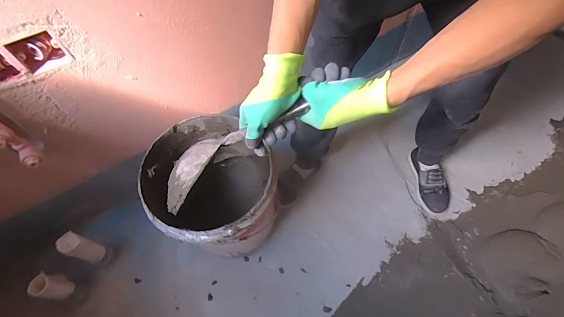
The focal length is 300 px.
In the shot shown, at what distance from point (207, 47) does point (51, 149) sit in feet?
1.469

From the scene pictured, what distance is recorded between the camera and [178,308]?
84.5 cm

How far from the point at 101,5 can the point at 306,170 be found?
667 millimetres

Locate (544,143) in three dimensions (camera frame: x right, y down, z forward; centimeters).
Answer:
(91.8, -5.2, 105.6)

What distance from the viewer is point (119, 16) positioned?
0.574 metres

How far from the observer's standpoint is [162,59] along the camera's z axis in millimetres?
692

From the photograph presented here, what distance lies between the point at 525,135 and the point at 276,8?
110.2cm

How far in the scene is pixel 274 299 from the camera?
0.857 meters

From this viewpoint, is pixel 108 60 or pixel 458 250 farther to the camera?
pixel 458 250

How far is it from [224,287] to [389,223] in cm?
53.4

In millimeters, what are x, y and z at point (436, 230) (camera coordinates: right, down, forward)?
(474, 221, 928)

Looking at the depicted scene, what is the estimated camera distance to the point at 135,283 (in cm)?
86.7

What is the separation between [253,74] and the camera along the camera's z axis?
852mm

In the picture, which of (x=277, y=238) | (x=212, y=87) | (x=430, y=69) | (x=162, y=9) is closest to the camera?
(x=430, y=69)

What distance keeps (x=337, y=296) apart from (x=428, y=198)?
0.420m

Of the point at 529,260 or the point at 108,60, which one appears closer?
the point at 108,60

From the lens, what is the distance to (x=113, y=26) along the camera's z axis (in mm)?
582

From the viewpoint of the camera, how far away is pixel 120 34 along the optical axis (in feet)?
1.970

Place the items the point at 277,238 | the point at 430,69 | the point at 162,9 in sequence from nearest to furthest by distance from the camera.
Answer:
the point at 430,69 < the point at 162,9 < the point at 277,238

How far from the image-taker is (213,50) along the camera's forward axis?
748mm

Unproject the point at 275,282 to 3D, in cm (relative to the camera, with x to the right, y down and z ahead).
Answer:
(-1.8, 36.1, 88.0)

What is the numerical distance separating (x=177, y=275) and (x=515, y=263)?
0.971 meters
